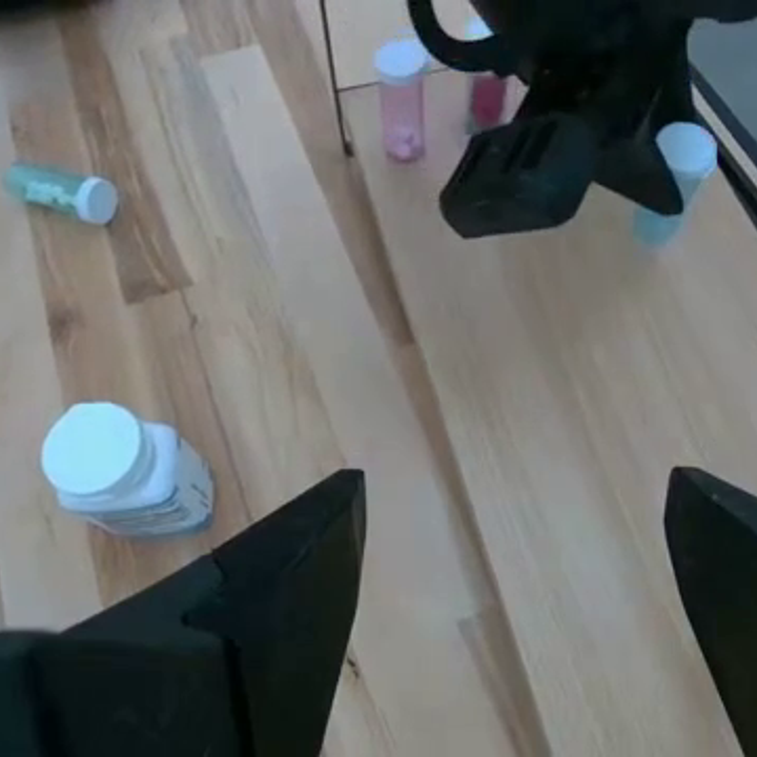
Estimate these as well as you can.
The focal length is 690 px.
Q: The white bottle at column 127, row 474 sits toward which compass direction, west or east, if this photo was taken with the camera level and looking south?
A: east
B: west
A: A
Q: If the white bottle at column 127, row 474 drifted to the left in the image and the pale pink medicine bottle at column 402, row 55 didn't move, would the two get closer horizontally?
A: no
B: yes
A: A
